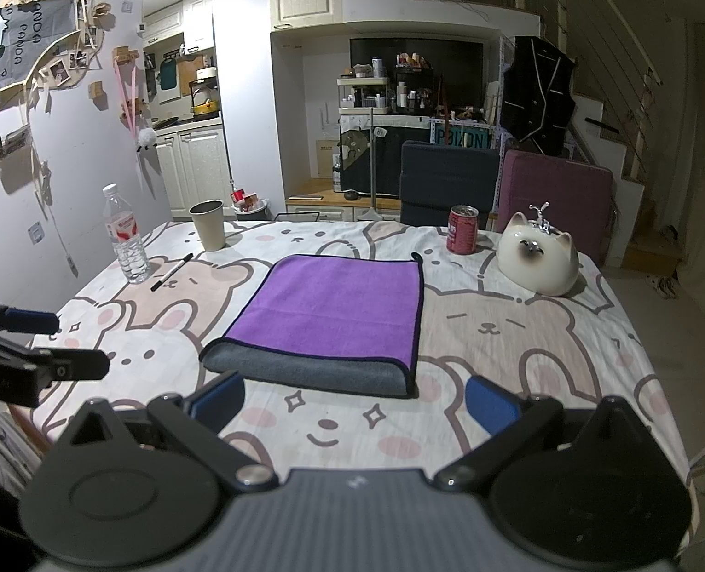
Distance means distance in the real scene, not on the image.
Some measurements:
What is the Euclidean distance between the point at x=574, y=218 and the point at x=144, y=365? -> 2.22 meters
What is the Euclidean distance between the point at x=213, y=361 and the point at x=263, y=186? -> 2.16 meters
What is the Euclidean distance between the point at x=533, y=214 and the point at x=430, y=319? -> 1.64 meters
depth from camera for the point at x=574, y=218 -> 1.77 meters
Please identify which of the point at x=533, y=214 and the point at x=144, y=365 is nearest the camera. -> The point at x=144, y=365
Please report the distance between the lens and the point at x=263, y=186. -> 2.38 meters
